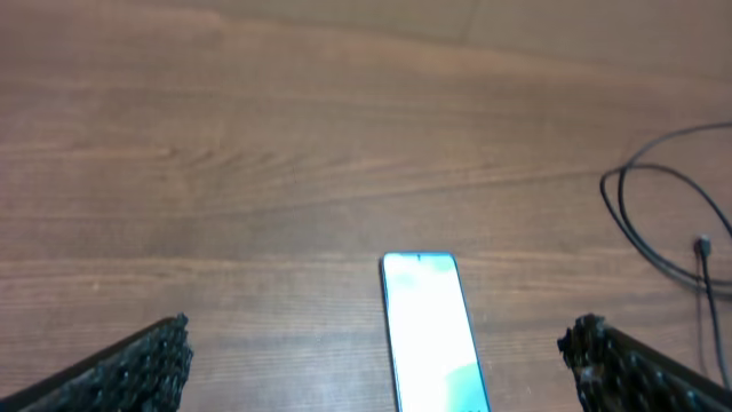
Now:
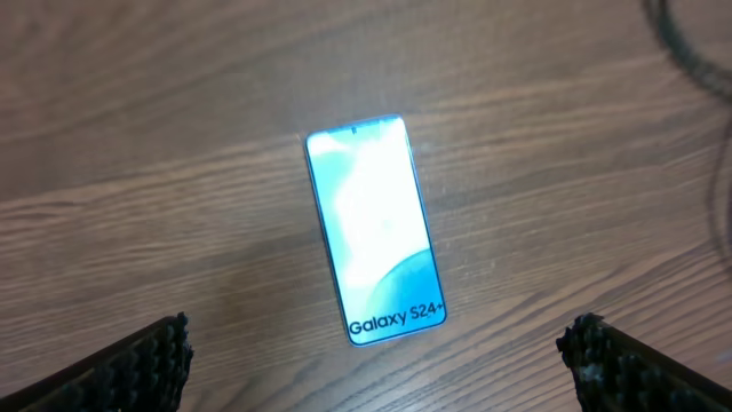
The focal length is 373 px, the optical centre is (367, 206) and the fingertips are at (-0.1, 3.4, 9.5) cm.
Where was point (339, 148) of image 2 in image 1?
[407, 268]
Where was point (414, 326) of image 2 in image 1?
out of view
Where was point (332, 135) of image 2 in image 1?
[403, 257]
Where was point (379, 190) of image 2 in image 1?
[436, 306]
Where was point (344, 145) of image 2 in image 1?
[411, 267]
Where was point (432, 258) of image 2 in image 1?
[480, 375]
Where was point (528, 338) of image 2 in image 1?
out of view
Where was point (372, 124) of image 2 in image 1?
[432, 255]
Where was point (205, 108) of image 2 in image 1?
[310, 224]
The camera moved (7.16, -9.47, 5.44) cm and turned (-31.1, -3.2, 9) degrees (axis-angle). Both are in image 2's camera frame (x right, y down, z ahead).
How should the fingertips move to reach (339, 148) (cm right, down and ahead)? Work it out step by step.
In image 1: (407, 268)
Lens distortion: small
Corrected for the turn = (407, 268) rotated by (31.1, 3.2, -9) degrees = (425, 49)
Shift in y = 49 − 148 = -99 px
Pixels from centre = 49 − 206 = -157 px
Depth = (focal length × move down − pixels from centre × move ahead) / shift = (373 × (-9.47) − (-157) × 5.44) / (-99) = (-3532.31 − (-854.08)) / (-99) = -2678.23 / (-99) = 27.1 cm
Right of the camera = (x − centre x) × depth / focal length = (339 − 367) × 27.1 / 373 = -2.0 cm
Down from the camera = (y − centre y) × depth / focal length = (148 − 206) × 27.1 / 373 = -4.2 cm
Offset = (right, down, depth) − fingertips = (-2.0, -4.2, 27.1) − (-0.1, 3.4, 9.5) = (-1.9, -7.6, 17.6) cm
Would the fingertips close on that exact spot? no
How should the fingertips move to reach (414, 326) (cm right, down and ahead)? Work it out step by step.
In image 1: out of view, so can't triangulate
Depth by eye ≈ 27.1 cm
Right of the camera = (x − centre x) × depth / focal length = (414 − 367) × 27.1 / 373 = 3.4 cm
Down from the camera = (y − centre y) × depth / focal length = (326 − 206) × 27.1 / 373 = 8.7 cm
Offset = (right, down, depth) − fingertips = (3.4, 8.7, 27.1) − (-0.1, 3.4, 9.5) = (3.5, 5.3, 17.6) cm
Would the fingertips close on that exact spot? no
